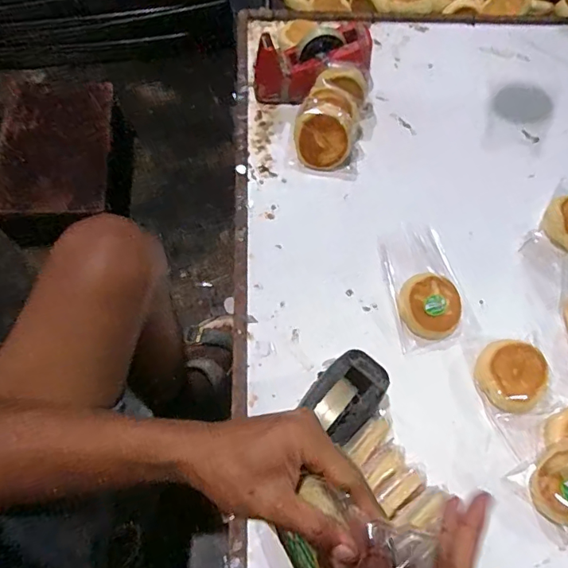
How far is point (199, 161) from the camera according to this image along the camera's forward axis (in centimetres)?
107.4

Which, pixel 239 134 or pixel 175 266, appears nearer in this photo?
pixel 239 134

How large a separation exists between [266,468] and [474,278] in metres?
0.566

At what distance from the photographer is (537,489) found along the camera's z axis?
0.585 m

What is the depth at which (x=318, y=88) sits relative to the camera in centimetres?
81.9

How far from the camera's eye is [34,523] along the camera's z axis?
432 mm

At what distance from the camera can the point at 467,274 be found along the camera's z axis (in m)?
0.763

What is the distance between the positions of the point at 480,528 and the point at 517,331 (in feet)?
1.495

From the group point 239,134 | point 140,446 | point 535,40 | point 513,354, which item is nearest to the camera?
point 140,446

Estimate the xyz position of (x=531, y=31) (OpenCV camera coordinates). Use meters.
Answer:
(0.503, -0.510, 0.955)

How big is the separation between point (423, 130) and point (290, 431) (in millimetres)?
718

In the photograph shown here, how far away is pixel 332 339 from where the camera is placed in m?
0.695

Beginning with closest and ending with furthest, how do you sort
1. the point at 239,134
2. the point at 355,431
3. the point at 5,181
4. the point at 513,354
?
the point at 355,431, the point at 513,354, the point at 239,134, the point at 5,181

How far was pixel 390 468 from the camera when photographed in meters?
0.547

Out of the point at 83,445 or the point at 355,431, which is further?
the point at 355,431

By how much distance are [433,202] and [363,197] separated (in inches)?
5.03

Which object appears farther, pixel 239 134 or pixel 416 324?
pixel 239 134

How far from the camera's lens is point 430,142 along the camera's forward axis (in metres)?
0.865

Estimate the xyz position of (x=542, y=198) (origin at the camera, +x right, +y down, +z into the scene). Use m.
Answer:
(0.446, -0.147, 0.807)

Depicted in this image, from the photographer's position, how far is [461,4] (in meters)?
1.060

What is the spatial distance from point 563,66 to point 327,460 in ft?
3.224

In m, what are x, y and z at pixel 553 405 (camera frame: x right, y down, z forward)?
(0.373, 0.167, 0.640)

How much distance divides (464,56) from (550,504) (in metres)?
0.805
